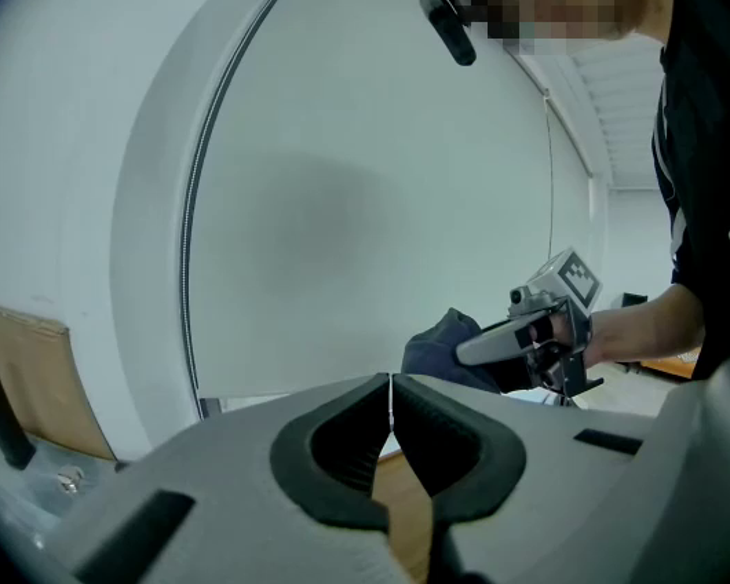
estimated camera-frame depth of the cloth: 19.3 centimeters
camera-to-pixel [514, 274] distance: 80.5 centimeters
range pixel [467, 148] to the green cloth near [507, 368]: not in view
